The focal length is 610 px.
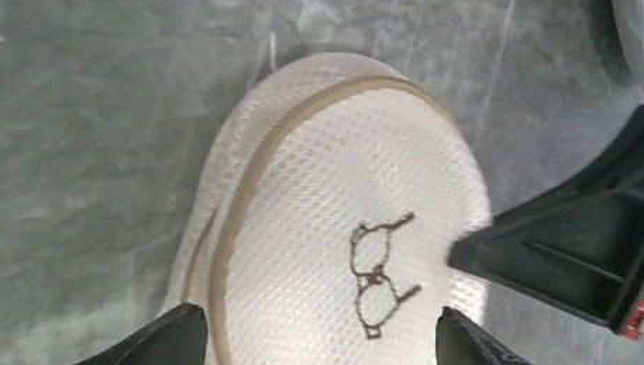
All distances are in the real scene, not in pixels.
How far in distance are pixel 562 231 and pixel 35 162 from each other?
0.22m

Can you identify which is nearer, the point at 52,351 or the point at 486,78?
the point at 52,351

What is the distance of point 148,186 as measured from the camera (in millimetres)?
227

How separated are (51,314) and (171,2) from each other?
120 millimetres

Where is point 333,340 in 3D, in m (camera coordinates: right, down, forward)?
(0.005, 0.066, 0.249)

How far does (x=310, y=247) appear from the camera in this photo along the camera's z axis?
9.17 inches

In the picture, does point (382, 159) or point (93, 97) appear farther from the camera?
point (382, 159)

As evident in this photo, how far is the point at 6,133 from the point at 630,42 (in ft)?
1.33

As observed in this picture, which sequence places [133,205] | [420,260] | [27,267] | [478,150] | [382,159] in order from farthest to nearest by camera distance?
1. [478,150]
2. [420,260]
3. [382,159]
4. [133,205]
5. [27,267]

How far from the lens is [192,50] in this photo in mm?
239

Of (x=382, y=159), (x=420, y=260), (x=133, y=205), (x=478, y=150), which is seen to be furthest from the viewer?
(x=478, y=150)

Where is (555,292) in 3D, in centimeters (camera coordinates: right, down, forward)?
(11.2, 5.3, 28.2)

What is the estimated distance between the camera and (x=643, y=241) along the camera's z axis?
263mm

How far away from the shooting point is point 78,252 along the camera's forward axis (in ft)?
0.69

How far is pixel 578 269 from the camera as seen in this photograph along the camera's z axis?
28.0 cm

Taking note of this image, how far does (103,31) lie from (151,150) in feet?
0.14

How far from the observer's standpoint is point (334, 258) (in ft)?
0.79

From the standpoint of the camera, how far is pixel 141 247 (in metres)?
0.23

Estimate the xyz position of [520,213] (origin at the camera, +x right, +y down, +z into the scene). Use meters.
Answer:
(0.095, 0.015, 0.288)

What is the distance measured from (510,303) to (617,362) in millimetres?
204

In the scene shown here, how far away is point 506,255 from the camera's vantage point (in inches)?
11.22

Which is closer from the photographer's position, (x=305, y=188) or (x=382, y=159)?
(x=305, y=188)

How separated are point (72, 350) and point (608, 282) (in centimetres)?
23.2
